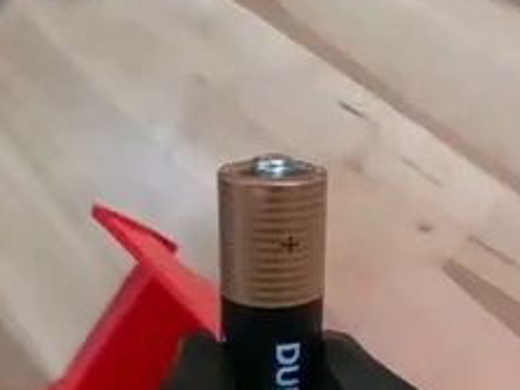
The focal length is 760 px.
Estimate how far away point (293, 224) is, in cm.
9.4
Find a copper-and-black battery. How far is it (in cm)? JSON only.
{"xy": [272, 189], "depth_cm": 9.2}
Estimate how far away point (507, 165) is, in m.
0.310
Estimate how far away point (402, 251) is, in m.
0.325
